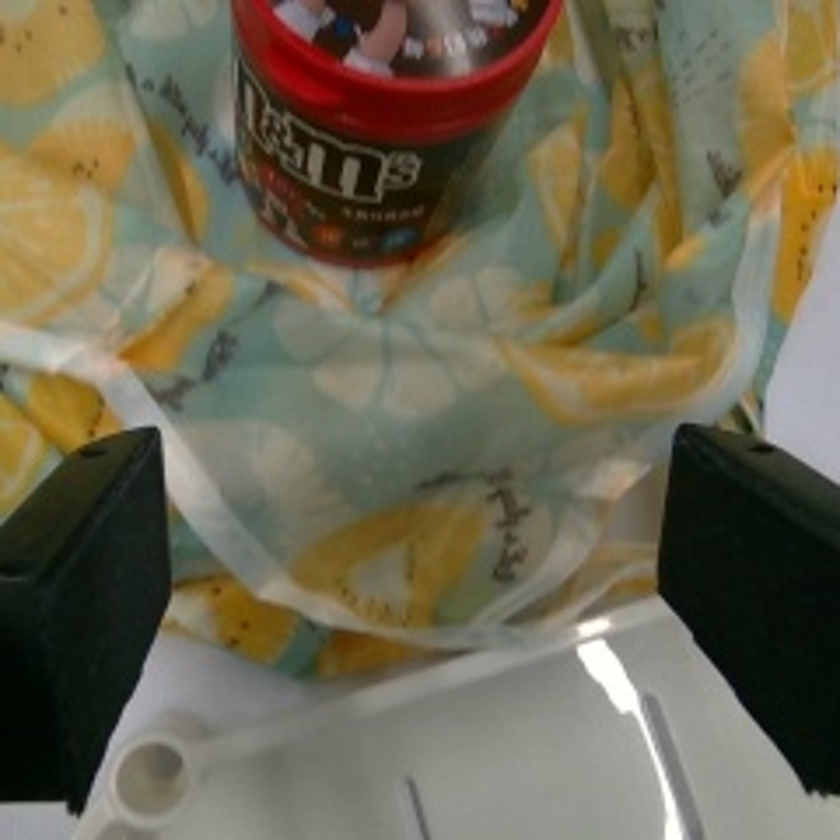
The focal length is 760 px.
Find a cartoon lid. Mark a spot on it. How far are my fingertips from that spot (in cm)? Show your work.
Where the fingertips would meet: at (408, 464), depth ≈ 11.2 cm
Cartoon lid: at (404, 40), depth ≈ 13.5 cm
Ahead = object depth - fingertip depth = 13.5 - 11.2 = 2.3 cm
Right of the fingertips ≈ 0.1 cm
Down from the fingertips ≈ -7.4 cm
Straight-line distance = √(ahead² + right² + down²) = √(2.3² + 0.1² + (-7.4)²) = 7.7 cm
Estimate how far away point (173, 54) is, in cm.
19.1
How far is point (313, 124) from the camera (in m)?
0.149
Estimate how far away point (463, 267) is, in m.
0.179
